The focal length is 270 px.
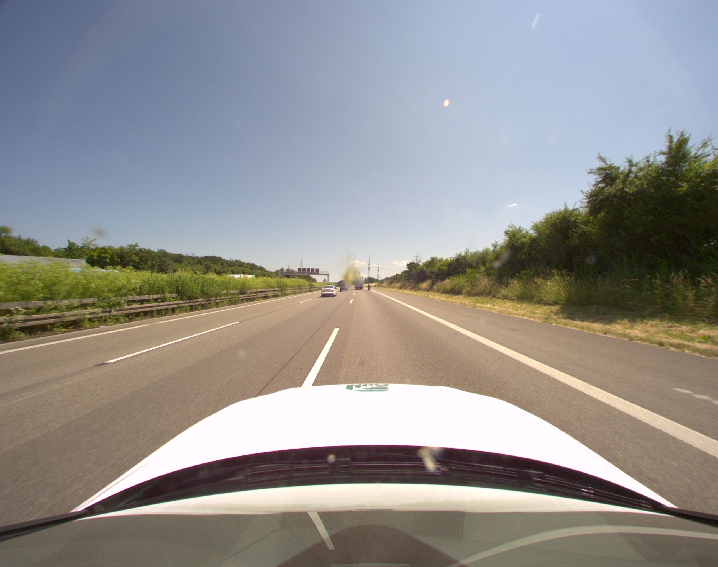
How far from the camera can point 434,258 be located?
4658 centimetres

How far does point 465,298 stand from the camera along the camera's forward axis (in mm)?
24032

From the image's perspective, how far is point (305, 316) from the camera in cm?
1328

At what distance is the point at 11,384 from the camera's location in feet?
14.7

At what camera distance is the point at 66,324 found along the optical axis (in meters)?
9.33

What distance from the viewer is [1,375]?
16.4 feet

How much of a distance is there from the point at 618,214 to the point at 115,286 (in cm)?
2293

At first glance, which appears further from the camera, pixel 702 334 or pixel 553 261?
pixel 553 261

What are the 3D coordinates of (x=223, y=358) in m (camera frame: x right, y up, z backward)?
(-3.00, -1.61, -5.73)

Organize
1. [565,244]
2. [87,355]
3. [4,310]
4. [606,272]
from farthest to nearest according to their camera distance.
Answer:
[565,244] → [606,272] → [4,310] → [87,355]

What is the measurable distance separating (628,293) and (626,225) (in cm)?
437

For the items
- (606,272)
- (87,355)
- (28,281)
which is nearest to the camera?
(87,355)

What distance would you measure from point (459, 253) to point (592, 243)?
23288mm

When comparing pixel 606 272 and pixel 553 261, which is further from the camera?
pixel 553 261

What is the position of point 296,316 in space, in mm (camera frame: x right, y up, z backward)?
(-3276, -1681, -13080)

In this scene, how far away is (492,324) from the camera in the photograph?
31.8ft

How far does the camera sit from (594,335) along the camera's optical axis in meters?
7.32

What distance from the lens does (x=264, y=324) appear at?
10734 mm

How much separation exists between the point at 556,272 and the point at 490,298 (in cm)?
584

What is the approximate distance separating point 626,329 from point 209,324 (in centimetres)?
1462

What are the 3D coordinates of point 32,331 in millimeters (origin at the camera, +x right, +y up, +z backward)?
(-10586, -1566, -8583)

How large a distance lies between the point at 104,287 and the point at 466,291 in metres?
25.5
